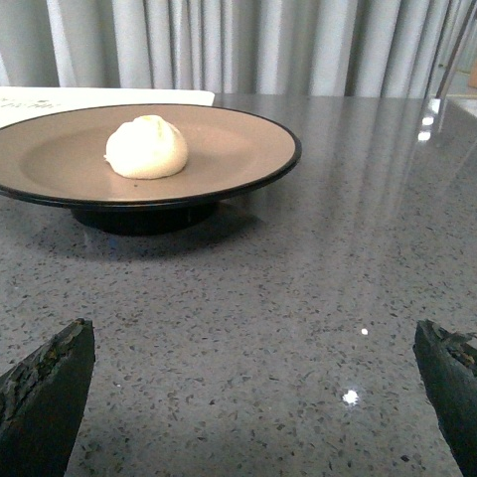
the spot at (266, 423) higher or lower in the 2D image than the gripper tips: lower
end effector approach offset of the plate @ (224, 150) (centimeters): 24
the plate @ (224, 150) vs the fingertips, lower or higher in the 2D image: higher
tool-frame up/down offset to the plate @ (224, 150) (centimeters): down 3
